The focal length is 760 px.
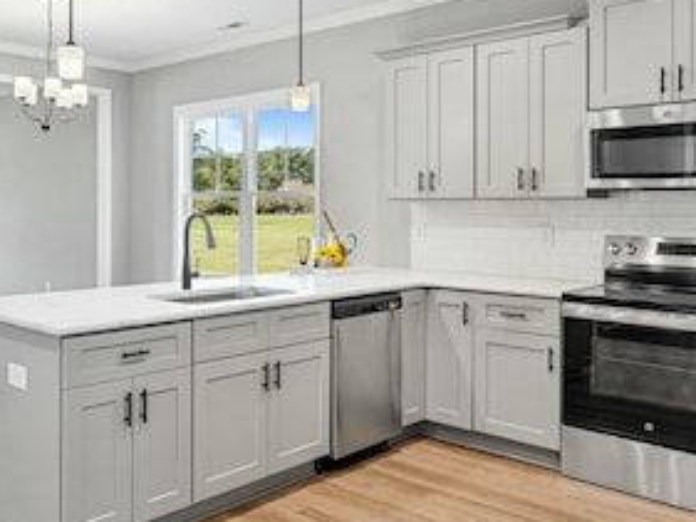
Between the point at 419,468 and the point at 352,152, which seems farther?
the point at 352,152

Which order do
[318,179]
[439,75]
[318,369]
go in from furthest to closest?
[318,179]
[439,75]
[318,369]

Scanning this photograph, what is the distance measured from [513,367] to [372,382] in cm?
73

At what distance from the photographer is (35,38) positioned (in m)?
5.92

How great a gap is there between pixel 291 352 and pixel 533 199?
1774 millimetres

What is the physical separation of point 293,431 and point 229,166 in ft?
11.0

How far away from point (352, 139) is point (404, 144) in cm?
72

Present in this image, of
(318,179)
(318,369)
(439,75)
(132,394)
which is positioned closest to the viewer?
(132,394)

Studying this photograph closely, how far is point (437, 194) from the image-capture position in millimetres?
4785

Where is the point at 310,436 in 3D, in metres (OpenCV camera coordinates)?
(-0.20, 0.84, 3.79)

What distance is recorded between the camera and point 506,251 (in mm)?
4909

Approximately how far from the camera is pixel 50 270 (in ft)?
26.1

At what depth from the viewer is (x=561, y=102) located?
435cm

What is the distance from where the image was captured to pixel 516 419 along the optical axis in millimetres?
4281

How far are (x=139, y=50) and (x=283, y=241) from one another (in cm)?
220

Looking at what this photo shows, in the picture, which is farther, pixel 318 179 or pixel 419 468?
pixel 318 179

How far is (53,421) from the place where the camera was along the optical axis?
262 cm

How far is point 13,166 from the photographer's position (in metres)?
8.48

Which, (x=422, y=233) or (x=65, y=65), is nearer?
(x=65, y=65)

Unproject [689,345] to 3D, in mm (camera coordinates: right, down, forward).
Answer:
(1442, 349, 3750)

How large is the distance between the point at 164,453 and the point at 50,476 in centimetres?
49

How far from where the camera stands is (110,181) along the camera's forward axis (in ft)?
23.1

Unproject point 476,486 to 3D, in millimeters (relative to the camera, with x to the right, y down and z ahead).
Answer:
(573, 1064, 3945)
